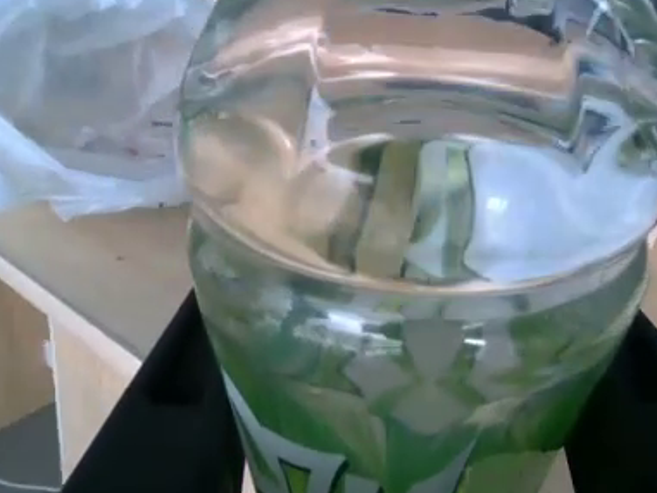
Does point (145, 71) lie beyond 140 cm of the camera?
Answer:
No.
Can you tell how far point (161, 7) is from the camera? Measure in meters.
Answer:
About 0.547 m.
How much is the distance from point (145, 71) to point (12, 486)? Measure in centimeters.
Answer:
About 119.6 cm.
